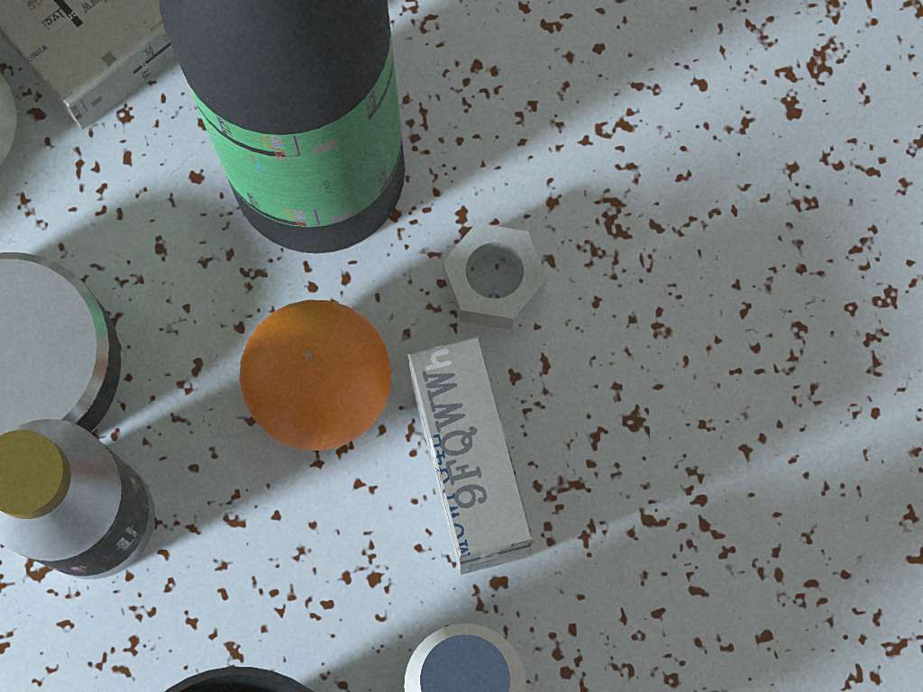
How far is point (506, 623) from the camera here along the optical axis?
723 mm

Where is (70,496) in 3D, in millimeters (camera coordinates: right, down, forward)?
(-140, 54, 629)

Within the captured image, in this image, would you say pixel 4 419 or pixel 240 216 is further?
pixel 240 216

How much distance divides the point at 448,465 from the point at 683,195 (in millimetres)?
179

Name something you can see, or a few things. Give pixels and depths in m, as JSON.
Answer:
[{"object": "bottle", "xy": [71, 501], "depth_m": 0.630}, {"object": "box", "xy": [470, 455], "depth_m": 0.669}]

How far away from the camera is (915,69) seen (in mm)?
777

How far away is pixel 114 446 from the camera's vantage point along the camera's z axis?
0.74m

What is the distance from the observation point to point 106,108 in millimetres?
771

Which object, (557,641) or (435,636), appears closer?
(435,636)

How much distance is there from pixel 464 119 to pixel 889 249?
193mm

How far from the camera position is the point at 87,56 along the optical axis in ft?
2.46

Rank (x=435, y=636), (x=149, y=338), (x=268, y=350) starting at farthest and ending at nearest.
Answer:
(x=149, y=338)
(x=268, y=350)
(x=435, y=636)

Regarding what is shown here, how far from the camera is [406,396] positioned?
74.4cm

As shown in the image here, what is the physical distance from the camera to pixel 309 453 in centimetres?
73.9

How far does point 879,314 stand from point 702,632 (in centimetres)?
15.7

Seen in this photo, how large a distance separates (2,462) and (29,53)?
8.46 inches

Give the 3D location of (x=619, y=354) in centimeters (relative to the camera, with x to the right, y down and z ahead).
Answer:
(6.7, 0.4, 74.8)

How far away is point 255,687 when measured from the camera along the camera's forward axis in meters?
0.65
